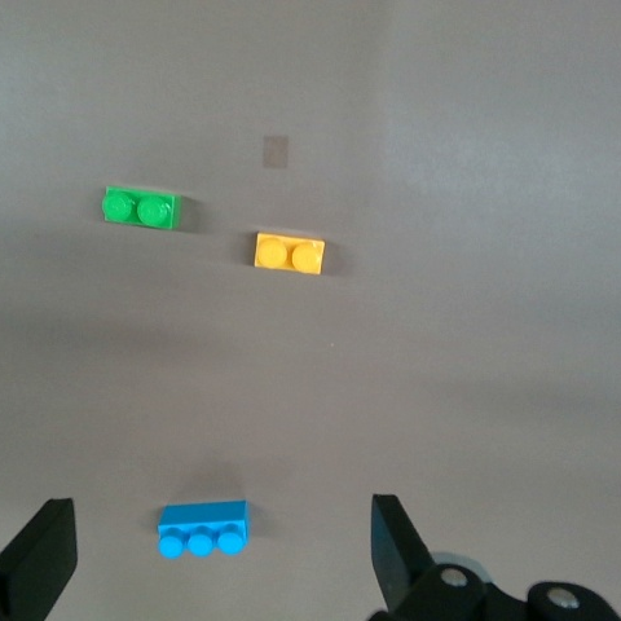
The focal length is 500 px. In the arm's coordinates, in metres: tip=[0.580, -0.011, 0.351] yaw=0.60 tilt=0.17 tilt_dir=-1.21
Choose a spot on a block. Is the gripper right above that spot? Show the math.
Block: at (203, 527)
Where the gripper would land: (261, 290)
Offset right in the image ≈ -0.064 m
Offset up in the image ≈ -0.248 m
Image right, in the arm's axes = (cos(yaw), sin(yaw)) = (cos(0.60), sin(0.60)) = (0.825, 0.565)
Image up, in the arm's axes = (-sin(yaw), cos(yaw)) = (-0.565, 0.825)
Move = offset right × image right + offset up × image up = -0.064 × (0.825, 0.565) + (-0.248) × (-0.565, 0.825) = (0.087, -0.241) m
Goal = tip + move = (0.580, -0.011) + (0.087, -0.241) = (0.667, -0.252) m
Distance to move = √(0.087² + (-0.241)²) = 0.256 m
Lined up (within 0.02 m)? 0.256 ≥ 0.02, so no
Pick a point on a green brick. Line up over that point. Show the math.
Green brick: at (126, 206)
Where the gripper would land: (261, 290)
Offset right in the image ≈ -0.116 m
Offset up in the image ≈ 0.088 m
Image right, in the arm's axes = (cos(yaw), sin(yaw)) = (cos(0.60), sin(0.60)) = (0.825, 0.565)
Image up, in the arm's axes = (-sin(yaw), cos(yaw)) = (-0.565, 0.825)
Move = offset right × image right + offset up × image up = -0.116 × (0.825, 0.565) + 0.088 × (-0.565, 0.825) = (-0.145, 0.007) m
Goal = tip + move = (0.580, -0.011) + (-0.145, 0.007) = (0.435, -0.004) m
Distance to move = √((-0.145)² + 0.007²) = 0.145 m
Lined up before the move (within 0.02 m)? 0.145 ≥ 0.02, so no
